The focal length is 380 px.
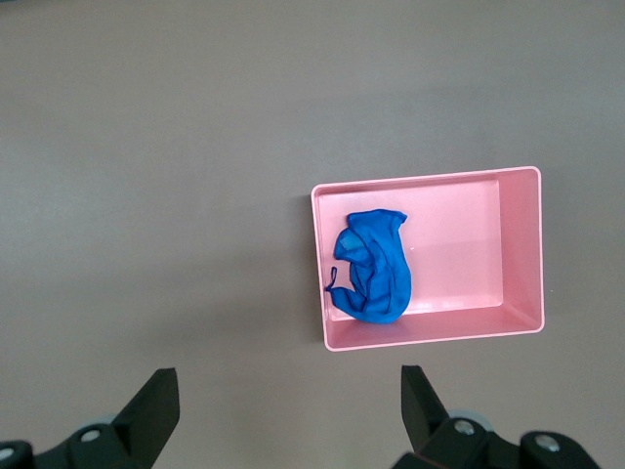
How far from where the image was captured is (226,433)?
26.50 inches

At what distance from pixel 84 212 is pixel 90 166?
3.05 inches

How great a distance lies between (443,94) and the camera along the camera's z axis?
1.992 ft

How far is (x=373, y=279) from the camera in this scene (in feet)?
1.974

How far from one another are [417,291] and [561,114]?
0.372m

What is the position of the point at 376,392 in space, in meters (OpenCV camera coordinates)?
(0.109, 0.276, 0.665)

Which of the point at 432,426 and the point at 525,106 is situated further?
the point at 525,106

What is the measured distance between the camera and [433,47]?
59.9 cm

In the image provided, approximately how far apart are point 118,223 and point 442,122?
0.562 meters

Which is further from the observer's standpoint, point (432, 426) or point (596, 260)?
point (596, 260)

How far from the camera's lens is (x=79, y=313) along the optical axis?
0.648 metres

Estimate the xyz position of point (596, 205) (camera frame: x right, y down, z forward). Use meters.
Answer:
(0.471, -0.051, 0.627)

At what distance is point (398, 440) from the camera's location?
2.215 feet

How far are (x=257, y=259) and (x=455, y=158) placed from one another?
36.8cm

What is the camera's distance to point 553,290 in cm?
64.4

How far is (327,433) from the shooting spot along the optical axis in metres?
0.673

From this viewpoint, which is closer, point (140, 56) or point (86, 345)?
point (140, 56)

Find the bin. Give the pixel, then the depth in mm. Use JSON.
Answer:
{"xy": [522, 244], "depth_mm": 579}
